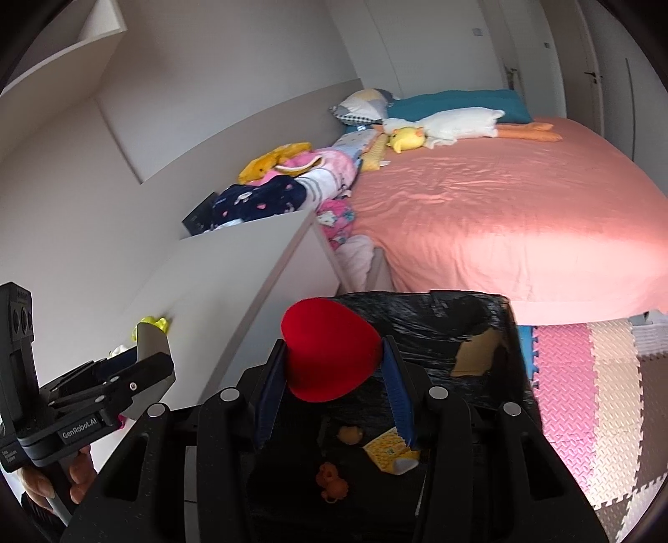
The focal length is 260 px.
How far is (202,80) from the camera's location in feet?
2.118

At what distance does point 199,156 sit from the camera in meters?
0.712

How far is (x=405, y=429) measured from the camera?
0.069 metres

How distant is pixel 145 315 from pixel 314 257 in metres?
0.379

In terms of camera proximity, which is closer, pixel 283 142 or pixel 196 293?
pixel 196 293

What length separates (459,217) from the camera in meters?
0.732

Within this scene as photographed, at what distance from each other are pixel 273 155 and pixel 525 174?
38.55 inches

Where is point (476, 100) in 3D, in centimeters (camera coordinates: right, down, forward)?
(91.1, -116.9, 115.8)

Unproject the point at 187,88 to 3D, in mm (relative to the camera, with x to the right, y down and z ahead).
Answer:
(-526, -685, 600)

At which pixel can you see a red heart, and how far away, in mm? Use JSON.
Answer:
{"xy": [330, 348], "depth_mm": 105}

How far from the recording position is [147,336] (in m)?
0.157

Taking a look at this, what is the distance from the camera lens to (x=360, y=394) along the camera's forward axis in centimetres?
43.7

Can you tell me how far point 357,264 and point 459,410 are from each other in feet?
2.235

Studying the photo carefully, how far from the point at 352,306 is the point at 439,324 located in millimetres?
131

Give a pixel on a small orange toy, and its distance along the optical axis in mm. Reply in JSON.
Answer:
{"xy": [332, 486], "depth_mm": 336}

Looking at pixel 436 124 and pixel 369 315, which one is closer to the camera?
pixel 369 315

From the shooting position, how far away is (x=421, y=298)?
13.09 inches

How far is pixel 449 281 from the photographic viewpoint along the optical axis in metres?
0.783

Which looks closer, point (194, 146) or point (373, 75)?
point (194, 146)

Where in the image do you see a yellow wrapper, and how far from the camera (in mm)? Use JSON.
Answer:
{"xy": [388, 453], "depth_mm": 355}
